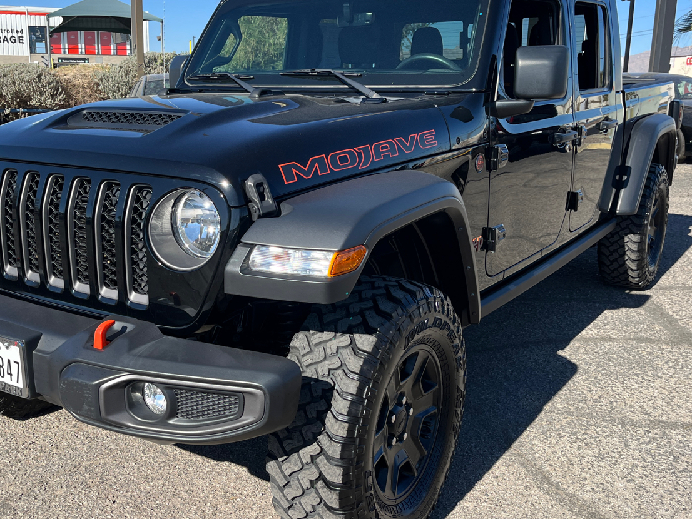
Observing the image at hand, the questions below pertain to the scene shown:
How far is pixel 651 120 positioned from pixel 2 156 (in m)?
4.14

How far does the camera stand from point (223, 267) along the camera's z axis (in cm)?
210

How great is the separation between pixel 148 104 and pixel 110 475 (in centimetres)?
143

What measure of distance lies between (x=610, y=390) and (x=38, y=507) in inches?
104

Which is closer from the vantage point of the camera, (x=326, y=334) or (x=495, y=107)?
(x=326, y=334)

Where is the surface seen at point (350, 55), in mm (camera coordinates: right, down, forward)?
(19, -920, 3383)

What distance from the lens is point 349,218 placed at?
209 centimetres

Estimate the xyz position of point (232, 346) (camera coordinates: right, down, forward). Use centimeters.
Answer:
(-37, 28, 242)

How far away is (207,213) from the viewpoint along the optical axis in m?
2.14

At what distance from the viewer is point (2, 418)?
3232 mm

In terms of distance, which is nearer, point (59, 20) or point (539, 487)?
point (539, 487)

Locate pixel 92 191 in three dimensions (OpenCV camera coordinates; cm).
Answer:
(-78, -21, 225)

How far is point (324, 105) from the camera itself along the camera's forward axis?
282 cm

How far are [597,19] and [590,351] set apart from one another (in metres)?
1.89

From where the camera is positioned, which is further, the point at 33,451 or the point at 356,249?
the point at 33,451

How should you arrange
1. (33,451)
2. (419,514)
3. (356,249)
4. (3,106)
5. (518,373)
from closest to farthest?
1. (356,249)
2. (419,514)
3. (33,451)
4. (518,373)
5. (3,106)

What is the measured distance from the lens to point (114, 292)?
7.48 ft

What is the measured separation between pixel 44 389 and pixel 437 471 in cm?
134

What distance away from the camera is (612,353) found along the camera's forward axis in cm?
425

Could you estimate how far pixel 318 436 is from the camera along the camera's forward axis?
217 centimetres

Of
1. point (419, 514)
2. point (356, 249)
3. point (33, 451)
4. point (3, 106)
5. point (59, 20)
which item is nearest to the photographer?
point (356, 249)

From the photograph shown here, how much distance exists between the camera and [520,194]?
347 centimetres

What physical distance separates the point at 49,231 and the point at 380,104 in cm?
132
